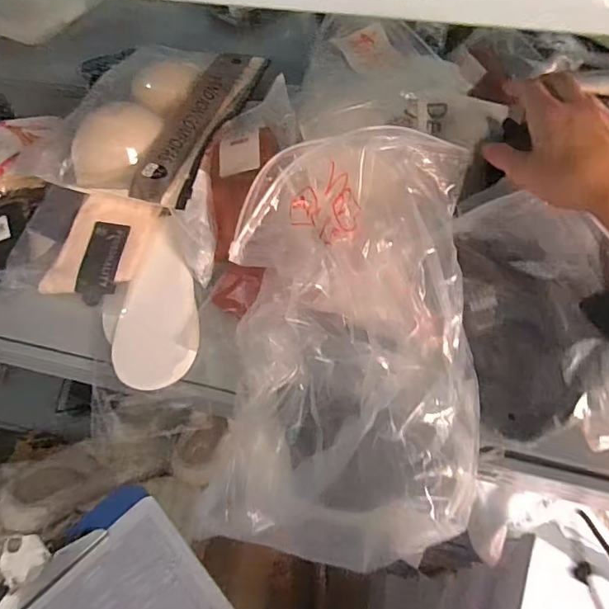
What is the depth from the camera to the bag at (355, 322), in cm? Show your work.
Opposite edges: (380, 126), (330, 566)
Actual size parallel to the image plane ≈ 37.0 cm
Apparent size = √((380 - 330)² + (566 - 126)²) = 443 px
Focal length ≈ 480 px
Distance = focal length × actual size / apparent size = 480 × 37.0 / 443 = 40.1 cm
